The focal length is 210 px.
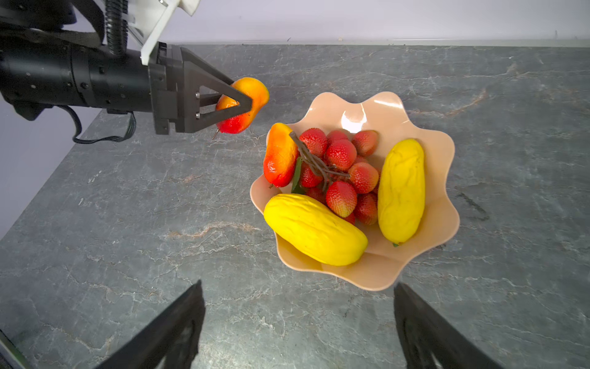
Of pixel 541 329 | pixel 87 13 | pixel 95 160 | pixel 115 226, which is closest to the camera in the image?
pixel 87 13

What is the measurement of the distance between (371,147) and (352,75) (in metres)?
0.193

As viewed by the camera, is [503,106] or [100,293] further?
[100,293]

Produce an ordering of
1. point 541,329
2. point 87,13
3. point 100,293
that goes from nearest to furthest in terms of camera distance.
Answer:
point 87,13, point 541,329, point 100,293

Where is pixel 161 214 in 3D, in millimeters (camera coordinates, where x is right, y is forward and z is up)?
(-253, 386, -64)

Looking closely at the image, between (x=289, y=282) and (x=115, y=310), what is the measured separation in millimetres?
293

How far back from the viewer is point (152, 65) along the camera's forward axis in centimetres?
18.4

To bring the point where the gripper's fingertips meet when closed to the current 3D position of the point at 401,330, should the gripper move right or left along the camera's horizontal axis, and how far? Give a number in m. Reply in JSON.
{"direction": "right", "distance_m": 0.045}

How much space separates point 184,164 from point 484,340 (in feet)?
1.678

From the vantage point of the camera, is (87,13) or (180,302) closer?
(180,302)

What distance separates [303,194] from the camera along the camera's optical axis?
10.57 inches

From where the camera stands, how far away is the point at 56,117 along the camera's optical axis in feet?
1.847

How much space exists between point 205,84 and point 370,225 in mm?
249

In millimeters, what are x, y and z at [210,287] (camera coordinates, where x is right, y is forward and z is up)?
(-131, 310, -154)

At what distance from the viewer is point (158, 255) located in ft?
1.156

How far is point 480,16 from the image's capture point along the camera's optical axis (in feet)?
1.193

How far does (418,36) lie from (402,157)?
0.318m

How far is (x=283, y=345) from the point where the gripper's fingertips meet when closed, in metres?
0.220

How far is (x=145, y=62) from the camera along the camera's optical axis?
18.8 cm

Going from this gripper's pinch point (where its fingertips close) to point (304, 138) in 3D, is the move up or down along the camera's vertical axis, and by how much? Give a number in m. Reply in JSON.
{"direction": "up", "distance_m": 0.097}

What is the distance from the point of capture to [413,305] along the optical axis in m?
0.079

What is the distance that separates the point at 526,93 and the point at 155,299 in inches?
25.34

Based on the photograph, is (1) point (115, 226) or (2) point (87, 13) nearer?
(2) point (87, 13)

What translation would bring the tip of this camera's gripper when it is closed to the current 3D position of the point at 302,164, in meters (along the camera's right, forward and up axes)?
(0.008, 0.168, 0.066)

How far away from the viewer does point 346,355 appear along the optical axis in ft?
0.789

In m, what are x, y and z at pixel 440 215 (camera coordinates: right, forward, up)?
(0.156, 0.225, -0.038)

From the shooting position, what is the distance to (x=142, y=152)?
1.542ft
